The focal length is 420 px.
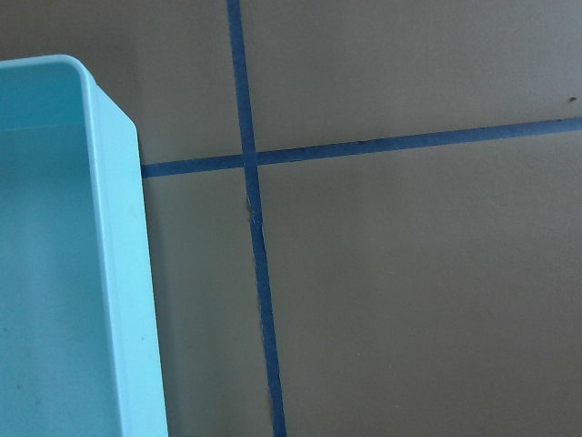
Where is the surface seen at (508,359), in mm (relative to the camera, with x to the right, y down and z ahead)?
(172, 112, 333)

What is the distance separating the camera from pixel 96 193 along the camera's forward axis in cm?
22.1

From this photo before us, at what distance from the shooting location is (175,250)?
0.33 meters

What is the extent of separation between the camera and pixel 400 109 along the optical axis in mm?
330

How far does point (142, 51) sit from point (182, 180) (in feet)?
0.34

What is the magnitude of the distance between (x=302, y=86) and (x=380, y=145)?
0.250 ft

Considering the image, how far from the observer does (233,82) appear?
0.33 metres

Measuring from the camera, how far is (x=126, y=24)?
32.5cm

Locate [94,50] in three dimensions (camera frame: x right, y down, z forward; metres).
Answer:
(-0.153, -0.129, 0.324)

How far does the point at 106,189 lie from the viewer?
0.764ft

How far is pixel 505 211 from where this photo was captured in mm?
332

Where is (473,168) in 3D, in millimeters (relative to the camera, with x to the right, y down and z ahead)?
(143, -38, 332)

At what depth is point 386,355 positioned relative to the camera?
33.0cm

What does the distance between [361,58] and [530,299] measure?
9.16 inches

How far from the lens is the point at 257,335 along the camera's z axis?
32.8 cm

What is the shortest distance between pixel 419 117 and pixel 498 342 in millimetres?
188

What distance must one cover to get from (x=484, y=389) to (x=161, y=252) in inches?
10.85

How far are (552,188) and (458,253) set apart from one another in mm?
91
